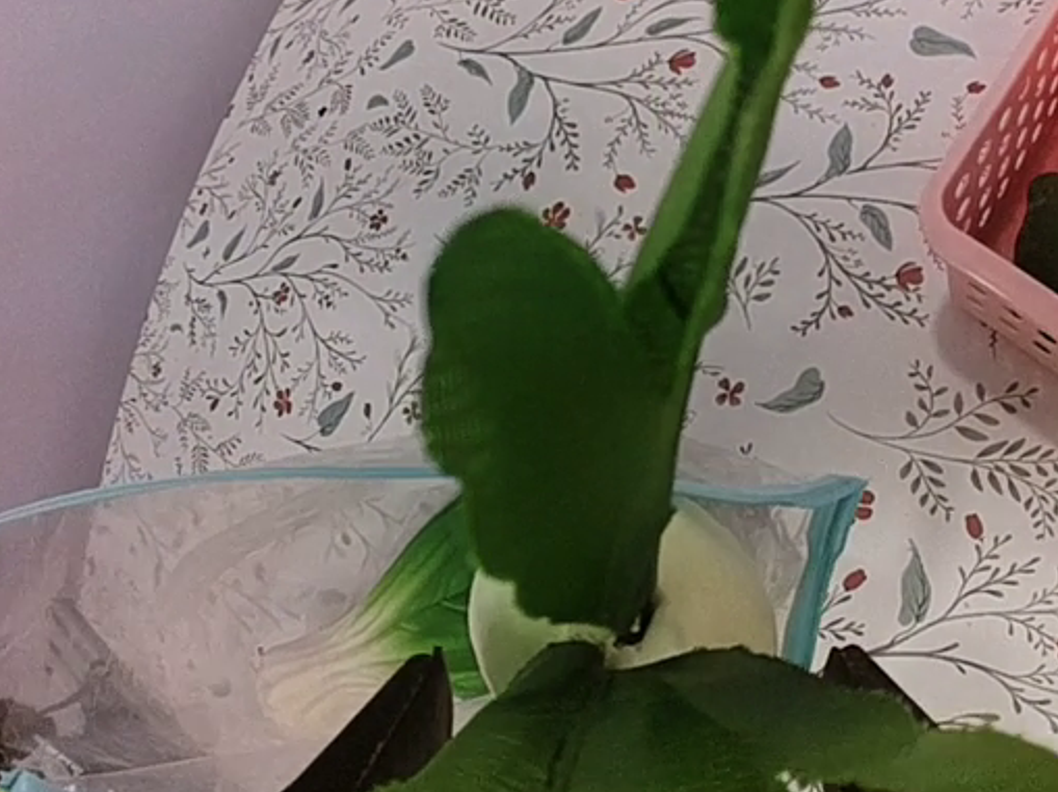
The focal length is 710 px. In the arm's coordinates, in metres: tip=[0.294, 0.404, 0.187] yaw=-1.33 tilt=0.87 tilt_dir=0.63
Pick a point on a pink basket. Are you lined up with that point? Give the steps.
Pink basket: at (984, 165)
Spot straight below the gripper: (826, 606)
Offset right in the image ≈ 0.077 m
Offset up in the image ≈ 0.134 m
Image right, in the arm's axes = (cos(yaw), sin(yaw)) = (cos(-1.33), sin(-1.33)) = (0.238, -0.971)
Image up, in the arm's axes = (-sin(yaw), cos(yaw)) = (0.971, 0.238)
Move = offset right · image right + offset up · image up = 0.077 · (0.238, -0.971) + 0.134 · (0.971, 0.238) = (0.148, -0.043) m
Target = tip + move = (0.294, 0.404) + (0.148, -0.043) = (0.442, 0.361) m
Length of the move = √(0.148² + (-0.043)²) = 0.154 m
Lined up (within 0.02 m)? 0.154 ≥ 0.02, so no
